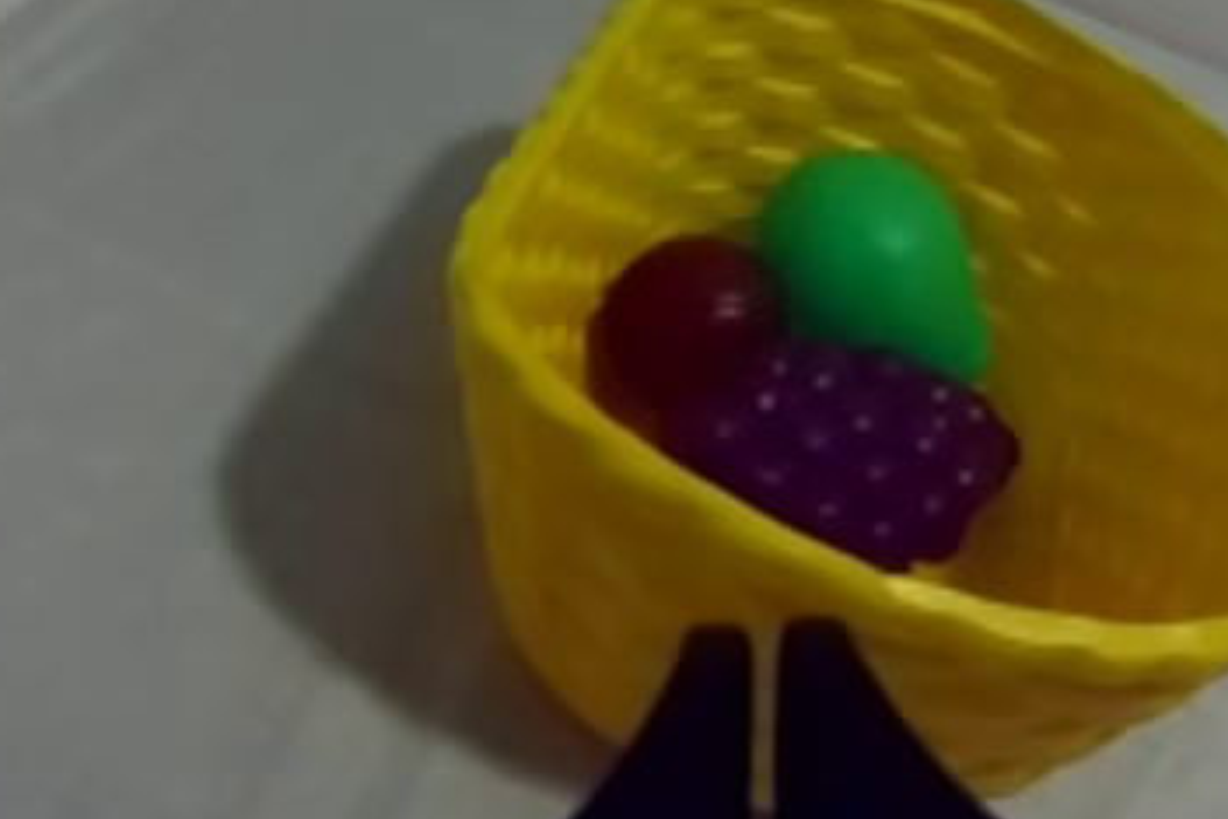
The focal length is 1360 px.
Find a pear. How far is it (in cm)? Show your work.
Position in the image: (876, 257)
Edge pixels: (761, 216), (978, 284)
Span in pixels = √((978 - 761)² + (284 - 216)²) = 227 px
Real span ≈ 6.3 cm
Distance = focal length · real span / span in pixels = 1360 · 6.3 / 227 = 37.7 cm
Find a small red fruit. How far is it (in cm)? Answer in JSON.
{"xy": [680, 313], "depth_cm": 33.7}
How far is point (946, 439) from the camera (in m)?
0.315
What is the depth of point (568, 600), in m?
0.251
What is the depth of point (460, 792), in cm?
27.2
